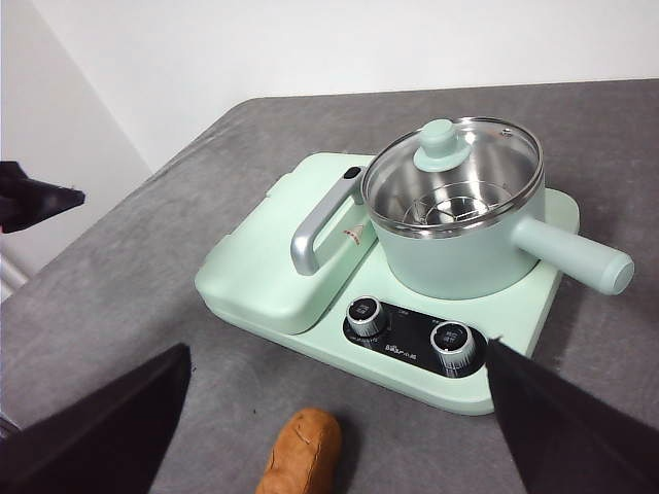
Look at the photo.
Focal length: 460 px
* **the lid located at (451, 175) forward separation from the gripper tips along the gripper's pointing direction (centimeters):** 29.0
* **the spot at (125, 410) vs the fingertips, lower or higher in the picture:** lower
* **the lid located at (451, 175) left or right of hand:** right
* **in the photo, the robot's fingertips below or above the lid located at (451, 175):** below
